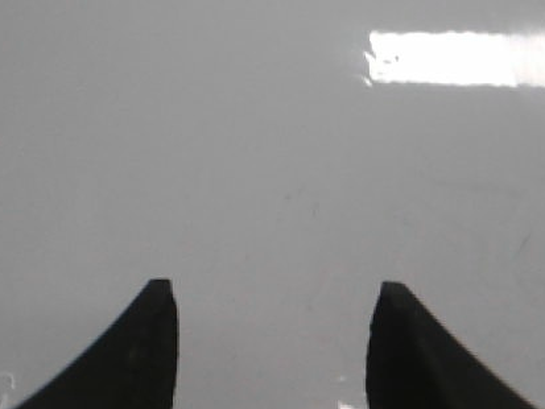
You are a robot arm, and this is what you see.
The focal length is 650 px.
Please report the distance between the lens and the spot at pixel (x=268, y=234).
30.5 cm
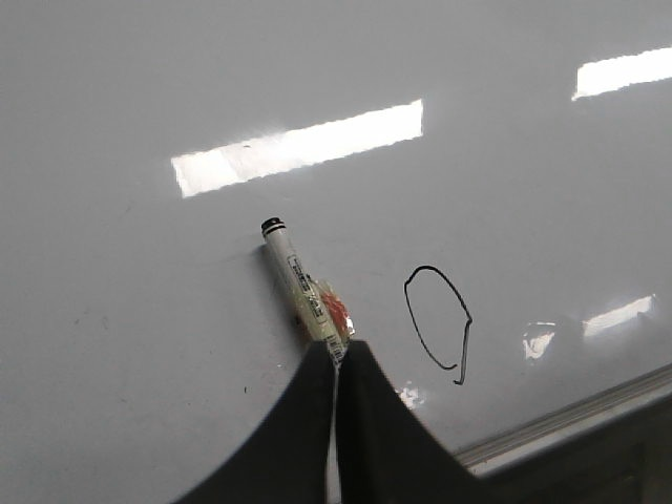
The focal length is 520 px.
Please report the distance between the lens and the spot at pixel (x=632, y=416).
33.0 cm
